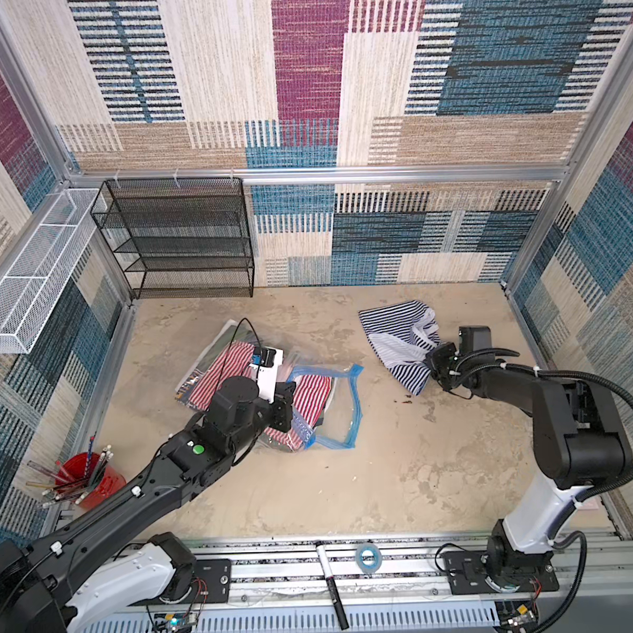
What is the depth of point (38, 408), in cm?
85.5
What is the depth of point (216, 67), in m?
0.79
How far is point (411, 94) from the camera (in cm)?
83.5
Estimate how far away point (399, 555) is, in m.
0.79
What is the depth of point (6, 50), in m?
0.74
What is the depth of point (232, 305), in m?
1.20
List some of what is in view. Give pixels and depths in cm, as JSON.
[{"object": "black wire mesh shelf", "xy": [163, 232], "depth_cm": 110.2}, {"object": "red pencil cup", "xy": [87, 479], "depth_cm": 80.1}, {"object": "blue tape roll", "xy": [368, 557], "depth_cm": 78.4}, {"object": "white wire mesh basket", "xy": [12, 318], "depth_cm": 71.7}]
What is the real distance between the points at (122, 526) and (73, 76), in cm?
83.9
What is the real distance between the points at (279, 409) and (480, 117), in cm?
76.2
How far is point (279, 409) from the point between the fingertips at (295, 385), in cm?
10.5
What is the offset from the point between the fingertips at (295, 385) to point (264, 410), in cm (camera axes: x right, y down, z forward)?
-4.9, 2.5, -11.1
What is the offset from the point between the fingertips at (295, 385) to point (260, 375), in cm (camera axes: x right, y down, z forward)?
-5.5, -3.3, -11.2
